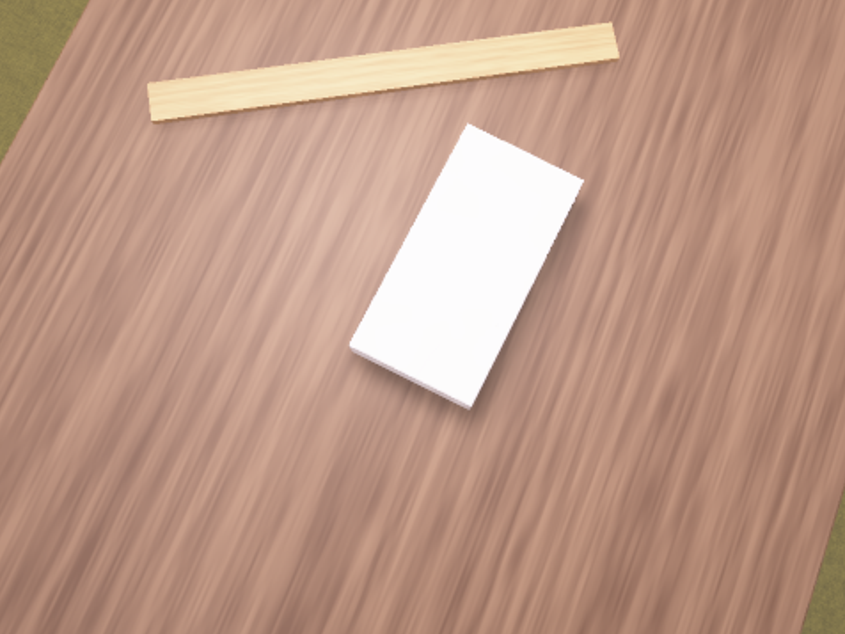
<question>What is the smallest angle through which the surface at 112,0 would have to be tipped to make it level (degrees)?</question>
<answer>0</answer>
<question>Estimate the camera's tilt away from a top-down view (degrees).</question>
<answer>11</answer>
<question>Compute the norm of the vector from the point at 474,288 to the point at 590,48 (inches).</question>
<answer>7</answer>
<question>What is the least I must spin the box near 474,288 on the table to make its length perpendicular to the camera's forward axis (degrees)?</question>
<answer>63</answer>
